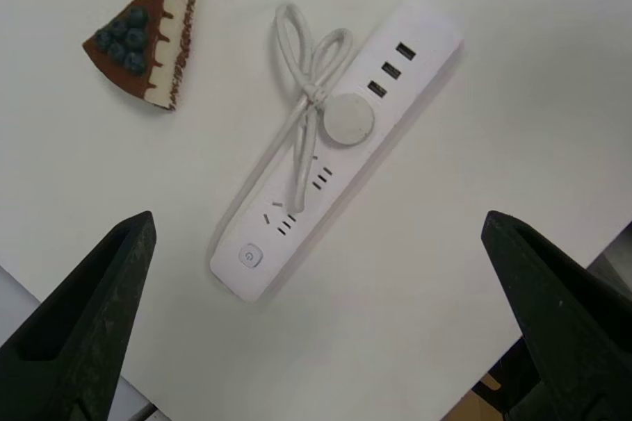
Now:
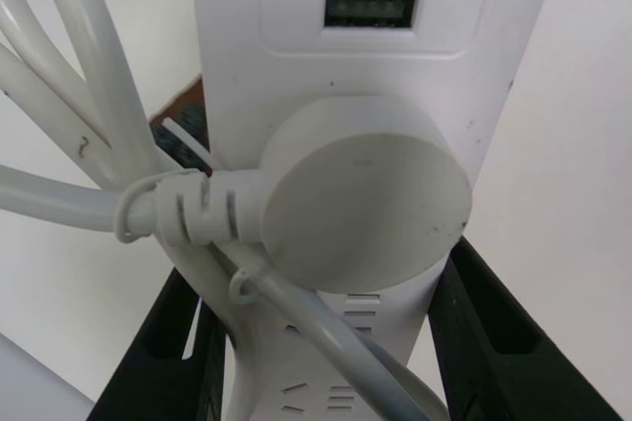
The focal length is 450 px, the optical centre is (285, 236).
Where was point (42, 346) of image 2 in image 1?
[8, 248]
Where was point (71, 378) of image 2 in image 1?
[28, 278]
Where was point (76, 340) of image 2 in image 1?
[37, 239]
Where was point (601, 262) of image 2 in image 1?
[421, 131]
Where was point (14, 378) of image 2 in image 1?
out of view
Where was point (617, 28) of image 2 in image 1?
out of view
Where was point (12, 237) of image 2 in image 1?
out of view
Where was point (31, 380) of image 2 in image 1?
out of view
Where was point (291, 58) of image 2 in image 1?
out of view
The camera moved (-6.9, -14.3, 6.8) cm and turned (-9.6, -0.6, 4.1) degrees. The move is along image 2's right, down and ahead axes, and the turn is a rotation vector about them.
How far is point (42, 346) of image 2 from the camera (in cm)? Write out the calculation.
Match in image 1: (8, 248)
Lens distortion: small
With the camera's turn undone = (8, 248) rotated by (9.6, 0.6, -4.1) degrees = (12, 192)
Disparity in y = 192 - 346 = -154 px
Pixels from centre = 192 - 236 = -44 px
Depth = (focal length * move down - pixels from centre * move ahead) / disparity = (450 * (-14.3) - (-44) * 6.8) / (-154) = (-6435 - (-299.2)) / (-154) = -6135.8 / (-154) = 39.8 cm
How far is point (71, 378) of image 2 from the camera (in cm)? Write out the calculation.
Match in image 1: (28, 278)
Lens distortion: small
With the camera's turn undone = (28, 278) rotated by (9.6, 0.6, -4.1) degrees = (36, 220)
Disparity in y = 220 - 378 = -158 px
Pixels from centre = 220 - 236 = -16 px
Depth = (focal length * move down - pixels from centre * move ahead) / disparity = (450 * (-14.3) - (-16) * 6.8) / (-158) = (-6435 - (-108.8)) / (-158) = -6326.2 / (-158) = 40.0 cm
